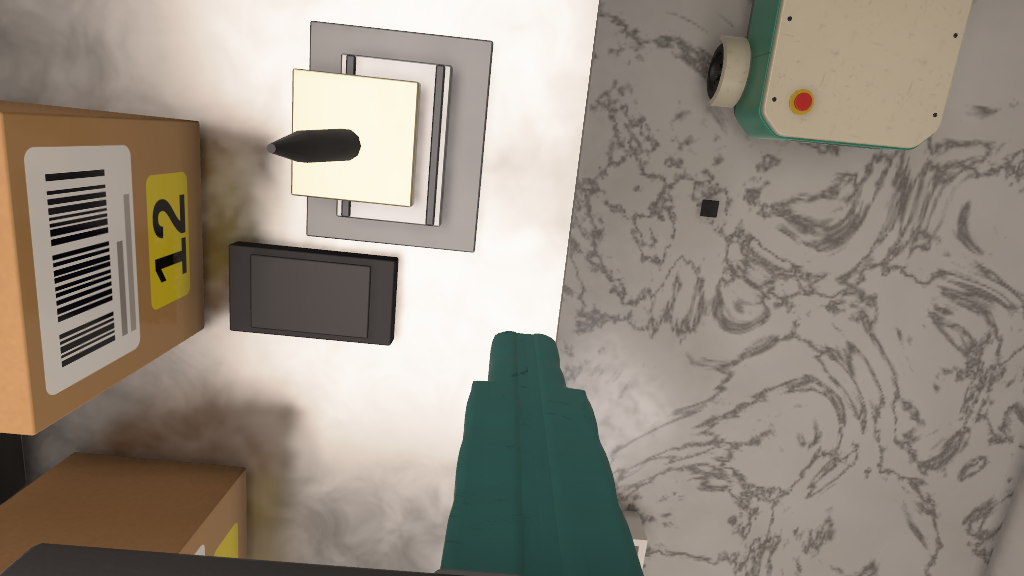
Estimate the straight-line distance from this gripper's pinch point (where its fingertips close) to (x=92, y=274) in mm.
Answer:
368

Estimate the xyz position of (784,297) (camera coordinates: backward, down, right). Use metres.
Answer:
(-1.469, 0.023, 0.673)

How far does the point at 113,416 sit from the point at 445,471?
0.347 metres

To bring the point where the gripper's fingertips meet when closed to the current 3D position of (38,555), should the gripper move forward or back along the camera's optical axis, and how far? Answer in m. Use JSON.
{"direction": "back", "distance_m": 0.137}

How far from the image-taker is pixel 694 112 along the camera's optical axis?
4.461 feet

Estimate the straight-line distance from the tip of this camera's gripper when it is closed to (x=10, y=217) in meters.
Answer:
0.332

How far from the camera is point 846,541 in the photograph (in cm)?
164.2

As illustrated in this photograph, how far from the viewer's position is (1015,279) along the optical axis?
1.460 metres

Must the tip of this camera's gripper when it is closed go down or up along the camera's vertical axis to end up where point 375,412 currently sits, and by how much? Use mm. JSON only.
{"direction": "down", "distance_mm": 102}

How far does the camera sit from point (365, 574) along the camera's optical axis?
7.2cm

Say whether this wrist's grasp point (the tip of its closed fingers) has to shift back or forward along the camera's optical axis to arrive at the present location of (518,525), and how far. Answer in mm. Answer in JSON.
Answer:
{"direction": "back", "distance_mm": 106}

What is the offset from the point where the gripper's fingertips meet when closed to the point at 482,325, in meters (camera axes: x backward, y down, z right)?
(-0.386, 0.010, -0.033)

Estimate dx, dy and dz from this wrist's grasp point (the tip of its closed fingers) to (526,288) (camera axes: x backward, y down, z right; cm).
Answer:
(-37.7, -2.6, 1.1)

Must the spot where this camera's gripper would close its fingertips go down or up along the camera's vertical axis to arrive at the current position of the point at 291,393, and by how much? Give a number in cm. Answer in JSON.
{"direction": "down", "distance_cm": 8.1}

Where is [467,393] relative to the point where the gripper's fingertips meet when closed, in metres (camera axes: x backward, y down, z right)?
(-0.404, 0.081, -0.049)

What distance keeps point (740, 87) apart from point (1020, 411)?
116.8 cm

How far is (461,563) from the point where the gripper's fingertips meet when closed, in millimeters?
118

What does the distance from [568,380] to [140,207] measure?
46.44 inches

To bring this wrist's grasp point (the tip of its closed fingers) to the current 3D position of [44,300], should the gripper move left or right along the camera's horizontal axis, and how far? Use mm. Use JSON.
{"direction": "left", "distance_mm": 299}

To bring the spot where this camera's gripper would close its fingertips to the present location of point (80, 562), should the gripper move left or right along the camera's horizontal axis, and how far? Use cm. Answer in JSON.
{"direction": "left", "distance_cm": 5.4}
